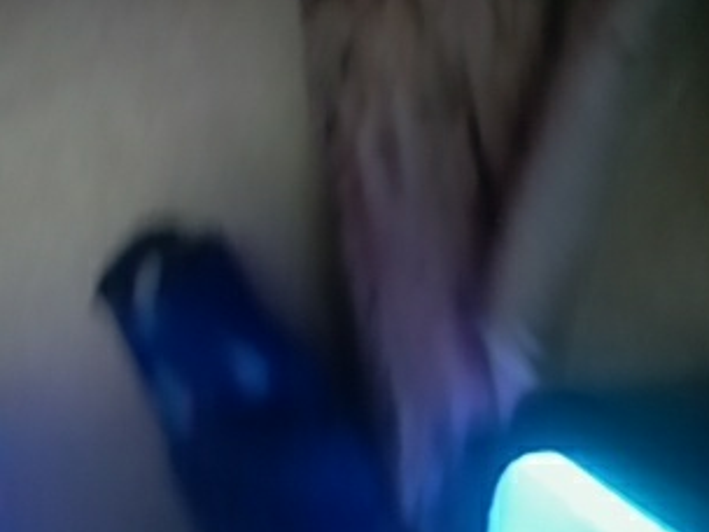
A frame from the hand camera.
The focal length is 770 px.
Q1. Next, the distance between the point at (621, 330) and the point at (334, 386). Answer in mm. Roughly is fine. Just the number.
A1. 30

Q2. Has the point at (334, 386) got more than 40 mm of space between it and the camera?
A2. Yes

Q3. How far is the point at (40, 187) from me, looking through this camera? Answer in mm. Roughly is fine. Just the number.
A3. 70

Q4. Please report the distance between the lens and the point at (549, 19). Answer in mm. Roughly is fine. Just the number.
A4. 82

